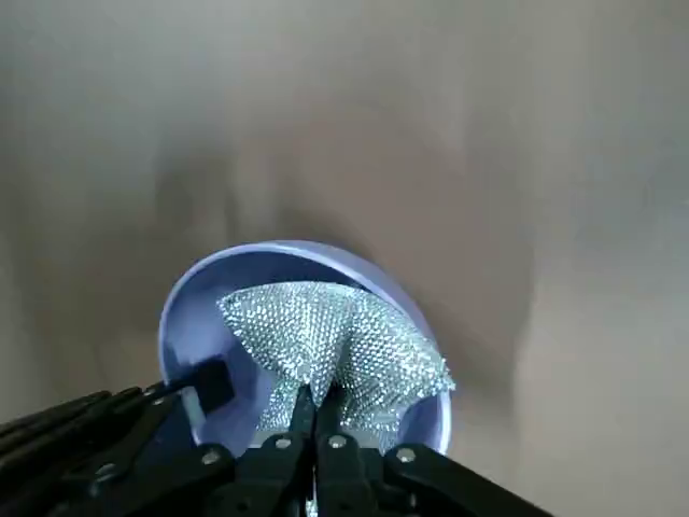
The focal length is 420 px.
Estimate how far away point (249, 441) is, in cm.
22.6
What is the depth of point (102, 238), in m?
0.267
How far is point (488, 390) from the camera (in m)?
0.222
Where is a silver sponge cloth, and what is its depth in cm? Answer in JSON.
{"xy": [321, 334], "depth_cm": 14.6}
